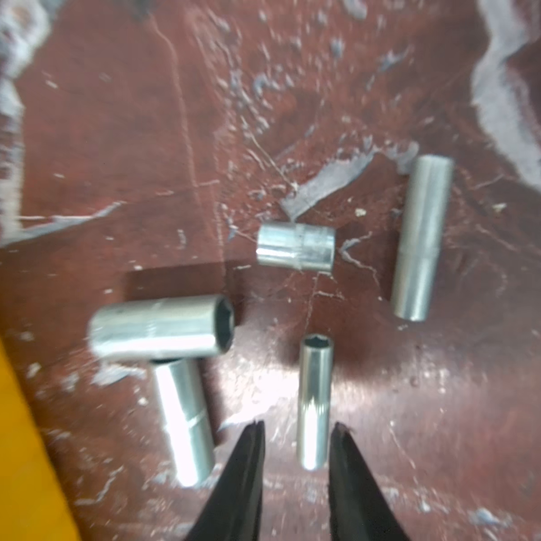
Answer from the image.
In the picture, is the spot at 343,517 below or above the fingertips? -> below
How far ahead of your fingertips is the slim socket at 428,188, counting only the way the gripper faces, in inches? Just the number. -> 1.1
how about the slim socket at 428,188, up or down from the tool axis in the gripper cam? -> up
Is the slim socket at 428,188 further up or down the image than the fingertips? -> up
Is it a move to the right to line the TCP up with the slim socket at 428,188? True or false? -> true
